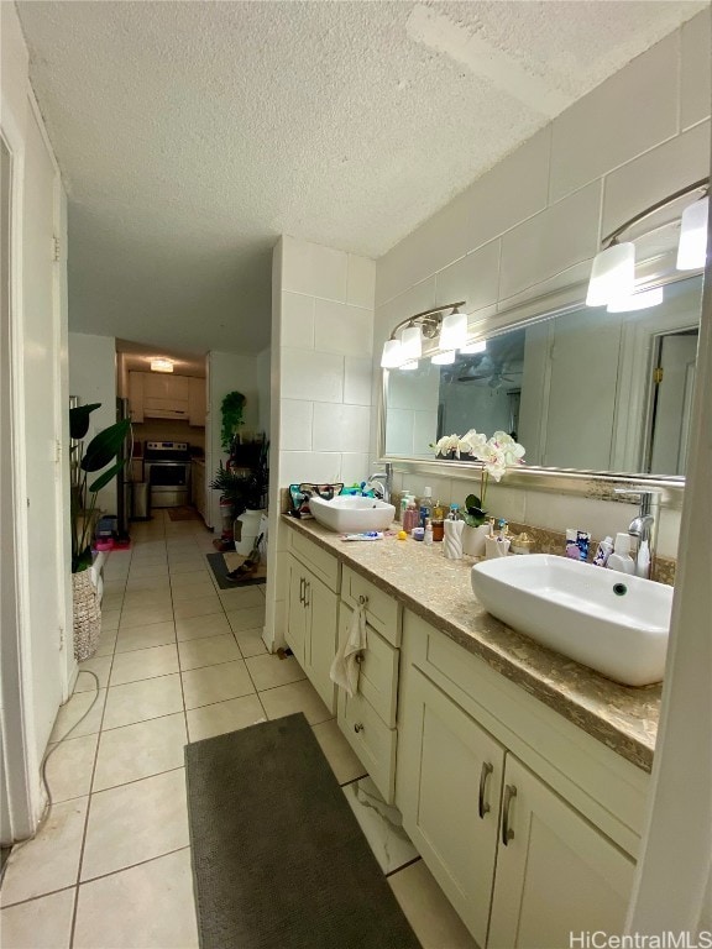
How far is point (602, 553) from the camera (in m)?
1.021
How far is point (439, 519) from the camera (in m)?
1.557
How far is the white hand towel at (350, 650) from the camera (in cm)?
125.5
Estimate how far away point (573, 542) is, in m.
1.117
